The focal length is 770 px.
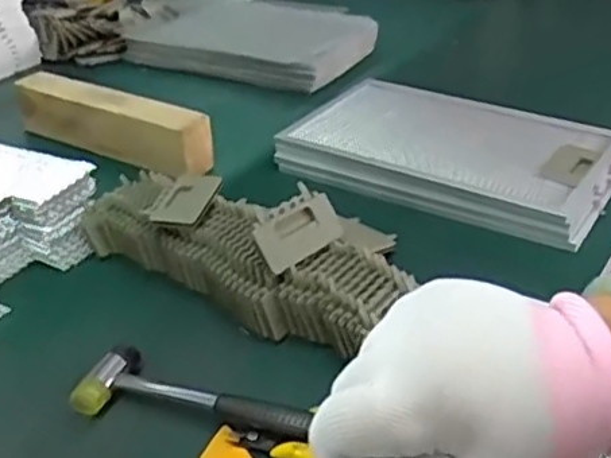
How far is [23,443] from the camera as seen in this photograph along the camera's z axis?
556 millimetres

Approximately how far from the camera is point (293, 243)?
2.062 feet

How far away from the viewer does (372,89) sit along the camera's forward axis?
0.965m

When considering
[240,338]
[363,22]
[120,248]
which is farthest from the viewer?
[363,22]

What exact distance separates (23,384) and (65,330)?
6.4cm

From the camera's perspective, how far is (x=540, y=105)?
5.574ft

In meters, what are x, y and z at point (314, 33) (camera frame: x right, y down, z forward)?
(0.014, -0.297, 1.171)

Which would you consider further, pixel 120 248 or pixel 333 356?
pixel 120 248

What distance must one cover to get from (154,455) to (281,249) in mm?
181

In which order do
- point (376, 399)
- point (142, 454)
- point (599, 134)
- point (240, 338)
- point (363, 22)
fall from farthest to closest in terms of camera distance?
point (363, 22)
point (599, 134)
point (240, 338)
point (142, 454)
point (376, 399)

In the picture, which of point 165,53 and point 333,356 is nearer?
point 333,356

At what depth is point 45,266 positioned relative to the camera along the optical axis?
725mm

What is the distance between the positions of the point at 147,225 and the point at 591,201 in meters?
0.422

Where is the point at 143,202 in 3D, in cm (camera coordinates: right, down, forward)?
(-14.7, -2.4, 71.0)

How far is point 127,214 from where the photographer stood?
27.93 inches

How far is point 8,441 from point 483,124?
0.603 m

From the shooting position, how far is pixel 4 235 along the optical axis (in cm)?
70.8

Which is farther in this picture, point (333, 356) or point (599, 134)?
point (599, 134)

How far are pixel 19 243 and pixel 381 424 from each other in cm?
53.9

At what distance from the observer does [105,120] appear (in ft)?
2.946

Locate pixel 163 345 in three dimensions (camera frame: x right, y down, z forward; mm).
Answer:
(-113, 93, 620)

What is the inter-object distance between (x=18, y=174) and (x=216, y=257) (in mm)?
225

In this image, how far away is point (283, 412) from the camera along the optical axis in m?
0.526
